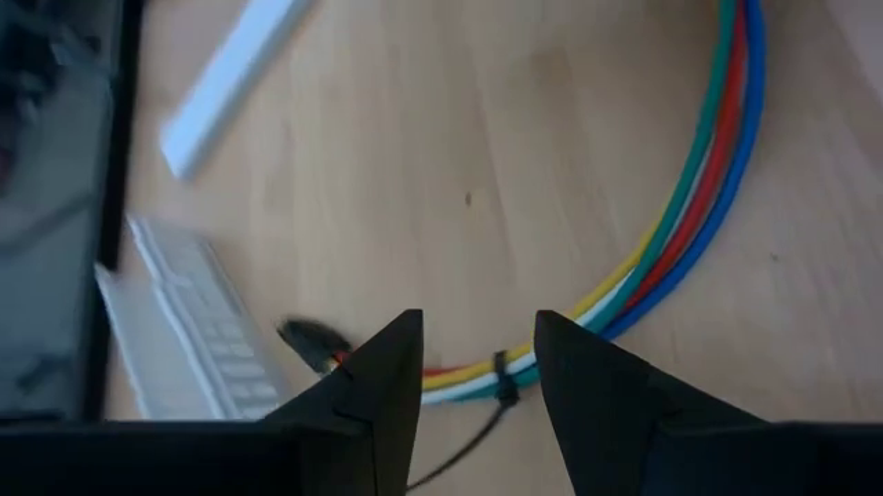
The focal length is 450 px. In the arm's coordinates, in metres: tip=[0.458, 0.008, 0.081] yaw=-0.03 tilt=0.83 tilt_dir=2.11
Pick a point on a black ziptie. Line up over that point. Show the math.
Black ziptie: at (507, 375)
Where the gripper would land: (568, 353)
Error right in the picture ≈ -0.024 m
Error up in the picture ≈ -0.008 m
Picture right, in the arm's axes = (cos(yaw), sin(yaw)) = (cos(-0.03), sin(-0.03)) = (1.000, -0.030)
Picture up, in the arm's axes = (-sin(yaw), cos(yaw)) = (0.030, 1.000)
Move = error right × picture right + error up × picture up = -0.024 × (1.000, -0.030) + (-0.008) × (0.030, 1.000) = (-0.024, -0.007) m
Goal = tip + move = (0.458, 0.008) + (-0.024, -0.007) = (0.434, 0.001) m
Distance to move = √((-0.024)² + (-0.007)²) = 0.025 m
Lined up before the move (within 0.02 m)? 0.025 ≥ 0.02, so no
